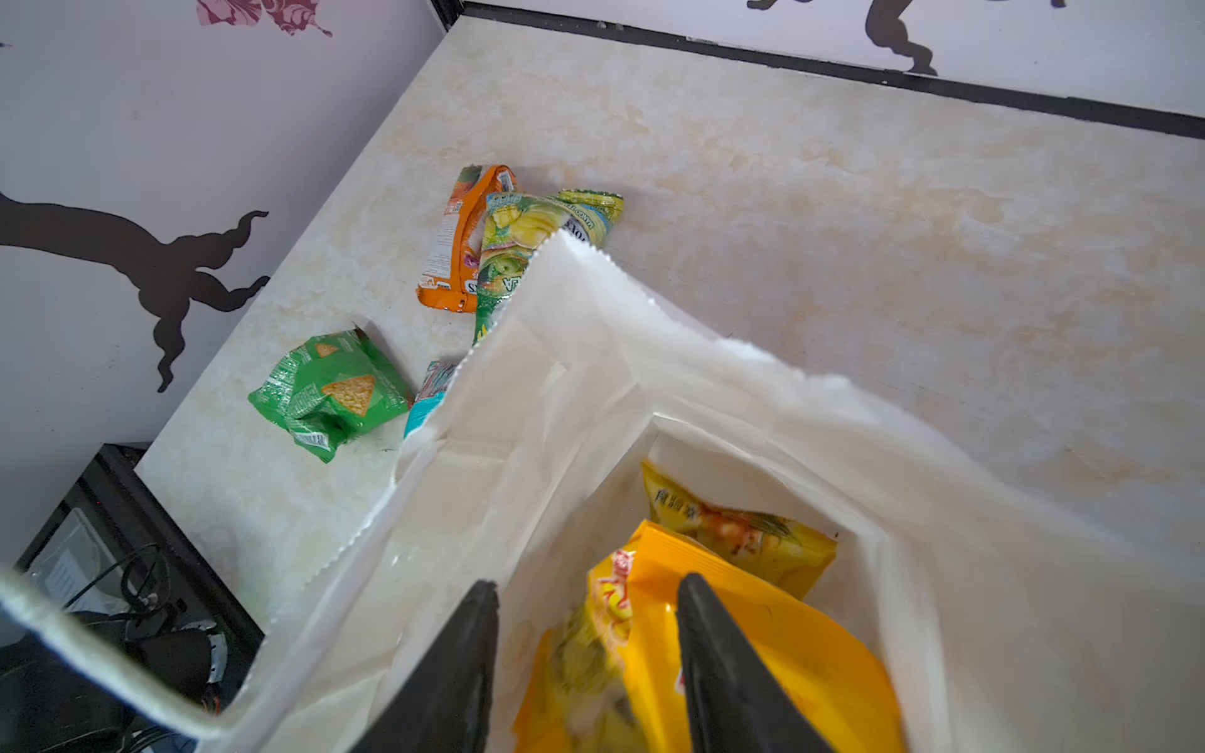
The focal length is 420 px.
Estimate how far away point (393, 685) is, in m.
0.13
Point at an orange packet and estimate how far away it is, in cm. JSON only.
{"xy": [454, 257], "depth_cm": 42.3}
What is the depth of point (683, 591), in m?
0.09
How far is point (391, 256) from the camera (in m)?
0.50
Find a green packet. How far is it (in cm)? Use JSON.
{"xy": [332, 390], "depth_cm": 37.5}
